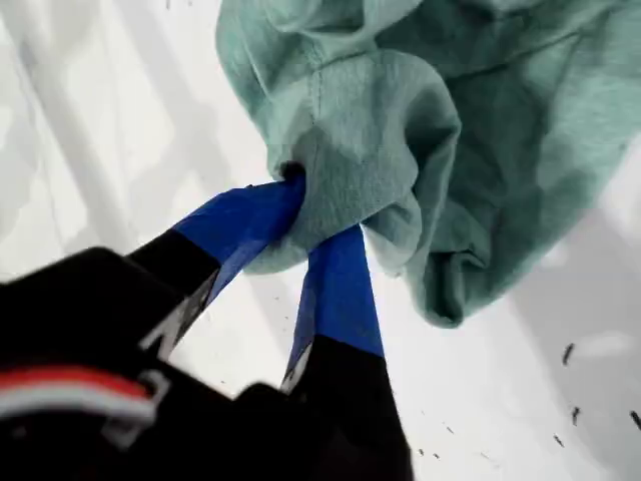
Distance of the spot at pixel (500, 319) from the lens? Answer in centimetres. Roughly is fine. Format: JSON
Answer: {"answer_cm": 25}
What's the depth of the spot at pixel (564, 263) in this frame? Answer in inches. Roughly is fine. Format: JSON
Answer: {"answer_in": 9}
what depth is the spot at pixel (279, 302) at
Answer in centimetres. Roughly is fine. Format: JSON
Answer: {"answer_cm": 35}
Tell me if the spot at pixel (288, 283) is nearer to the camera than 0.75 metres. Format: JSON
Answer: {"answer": true}
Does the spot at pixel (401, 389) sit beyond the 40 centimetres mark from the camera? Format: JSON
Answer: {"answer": false}
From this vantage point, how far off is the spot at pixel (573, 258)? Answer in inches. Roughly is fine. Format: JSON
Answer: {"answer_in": 8}
